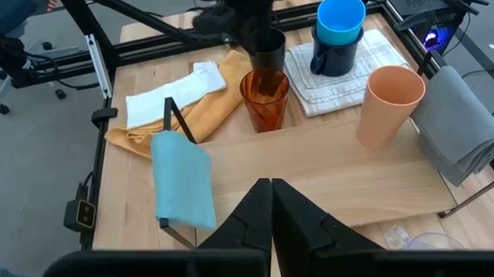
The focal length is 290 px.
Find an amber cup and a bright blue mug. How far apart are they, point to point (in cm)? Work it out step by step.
Amber cup: pixel (263, 86), depth: about 54.9 cm
Bright blue mug: pixel (342, 11), depth: about 55.0 cm
Gap in the image plane: about 21.2 cm
Depth gap = 55.0 - 54.9 = 0.1 cm
Total distance = sqrt(gap in the image plane^2 + depth gap^2) = sqrt(21.2^2 + 0.1^2) = 21.2 cm
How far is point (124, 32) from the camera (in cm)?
85.2
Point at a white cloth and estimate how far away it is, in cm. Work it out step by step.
Location: (205, 81)
Edge pixels: (127, 115), (218, 71)
Apparent span = sqrt((218 - 127)^2 + (115 - 71)^2) = 101 px
Real span: about 23.1 cm
Depth = focal length * real span / apparent span = 290 * 23.1 / 101 = 66.3 cm
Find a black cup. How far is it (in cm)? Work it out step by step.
Location: (334, 57)
Edge pixels: (313, 50), (356, 53)
Apparent span = sqrt((356 - 313)^2 + (53 - 50)^2) = 43 px
Real span: about 8.7 cm
Depth = focal length * real span / apparent span = 290 * 8.7 / 43 = 58.7 cm
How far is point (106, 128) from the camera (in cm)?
65.1
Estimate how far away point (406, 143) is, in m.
0.50
